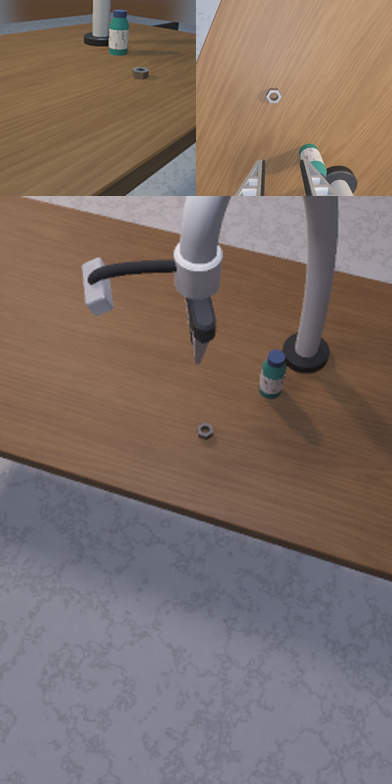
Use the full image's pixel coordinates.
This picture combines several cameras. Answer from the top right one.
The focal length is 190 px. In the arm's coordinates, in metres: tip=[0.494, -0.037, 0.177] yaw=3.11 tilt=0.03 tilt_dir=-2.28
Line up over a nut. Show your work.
Nut: at (274, 99)
Where the gripper would land: (273, 85)
Error right in the image ≈ 0.001 m
Error up in the image ≈ -0.026 m
Image right, in the arm's axes = (cos(yaw), sin(yaw)) = (cos(3.11), sin(3.11)) = (-1.000, 0.032)
Image up, in the arm's axes = (-sin(yaw), cos(yaw)) = (-0.032, -1.000)
Move = error right * image right + error up * image up = 0.001 * (-1.000, 0.032) + (-0.026) * (-0.032, -1.000) = (0.000, 0.026) m
Goal = tip + move = (0.494, -0.037) + (0.000, 0.026) = (0.494, -0.011) m
Distance to move = sqrt(0.000^2 + 0.026^2) = 0.026 m
Already lined up (within 0.02 m)? 0.026 >= 0.02, so no
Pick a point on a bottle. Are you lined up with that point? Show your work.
Bottle: at (313, 157)
Where the gripper would land: (273, 85)
Error right in the image ≈ 0.076 m
Error up in the image ≈ -0.134 m
Image right, in the arm's axes = (cos(yaw), sin(yaw)) = (cos(3.11), sin(3.11)) = (-1.000, 0.032)
Image up, in the arm's axes = (-sin(yaw), cos(yaw)) = (-0.032, -1.000)
Move = error right * image right + error up * image up = 0.076 * (-1.000, 0.032) + (-0.134) * (-0.032, -1.000) = (-0.072, 0.136) m
Goal = tip + move = (0.494, -0.037) + (-0.072, 0.136) = (0.422, 0.099) m
Distance to move = sqrt((-0.072)^2 + 0.136^2) = 0.154 m
Lined up (within 0.02 m)? 0.154 >= 0.02, so no
